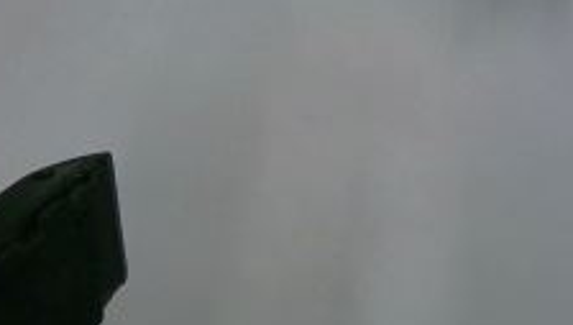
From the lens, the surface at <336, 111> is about 29.5 cm away.
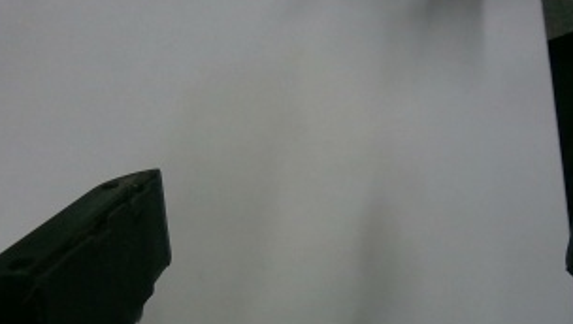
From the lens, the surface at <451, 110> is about 23.8 cm away.
